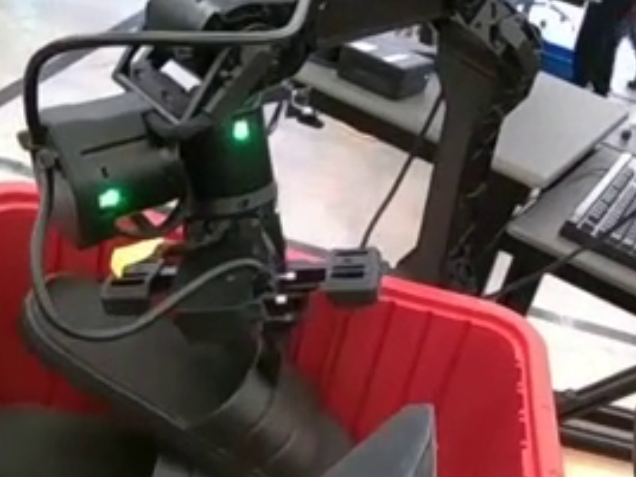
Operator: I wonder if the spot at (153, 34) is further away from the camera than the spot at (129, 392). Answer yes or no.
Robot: No.
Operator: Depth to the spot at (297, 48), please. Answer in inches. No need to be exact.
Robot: Approx. 18 in.
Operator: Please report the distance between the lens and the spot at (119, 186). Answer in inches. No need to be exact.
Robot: Approx. 17 in.
